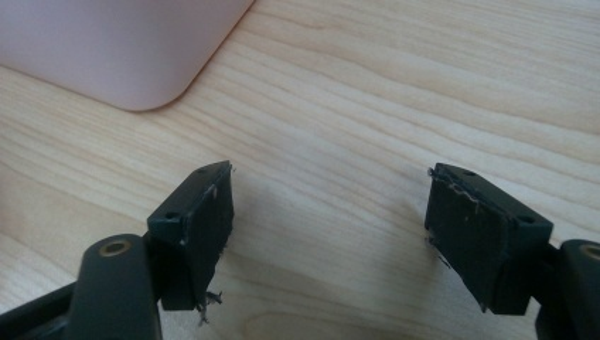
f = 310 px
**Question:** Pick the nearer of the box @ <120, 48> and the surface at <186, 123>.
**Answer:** box @ <120, 48>

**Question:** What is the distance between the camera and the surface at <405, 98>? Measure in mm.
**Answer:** 130

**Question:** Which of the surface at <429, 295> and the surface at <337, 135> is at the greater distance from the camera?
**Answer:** surface at <337, 135>

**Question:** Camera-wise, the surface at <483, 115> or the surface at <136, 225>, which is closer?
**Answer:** surface at <136, 225>

